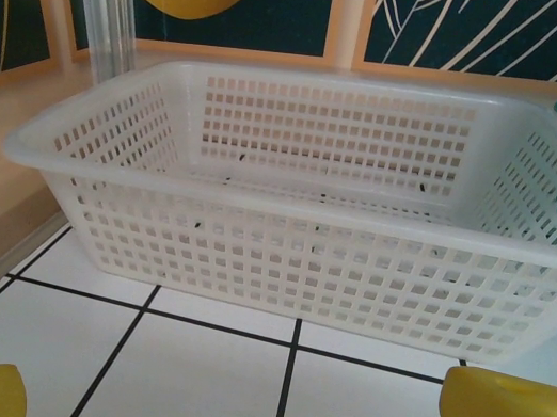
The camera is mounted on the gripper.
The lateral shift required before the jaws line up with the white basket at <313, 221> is 3.7 centimetres right.
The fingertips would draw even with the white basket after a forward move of 10.3 centimetres.
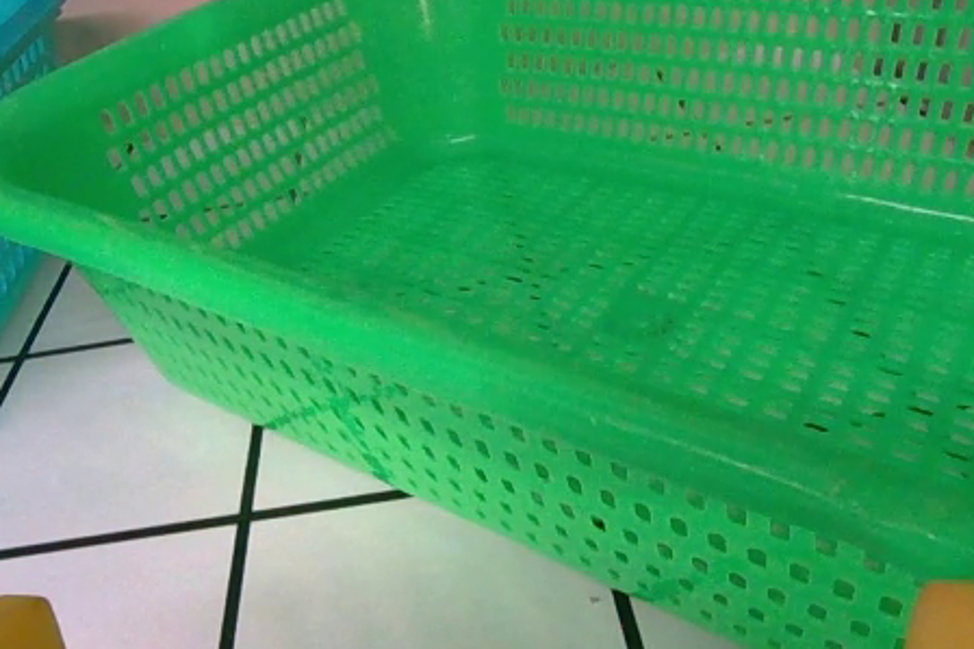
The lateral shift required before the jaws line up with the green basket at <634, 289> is 6.0 centimetres right.
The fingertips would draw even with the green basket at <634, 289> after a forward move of 21.3 centimetres.
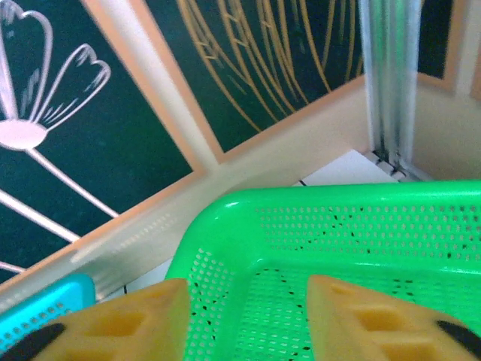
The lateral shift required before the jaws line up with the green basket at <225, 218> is 1.9 centimetres left.
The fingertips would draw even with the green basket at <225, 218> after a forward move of 20.7 centimetres.
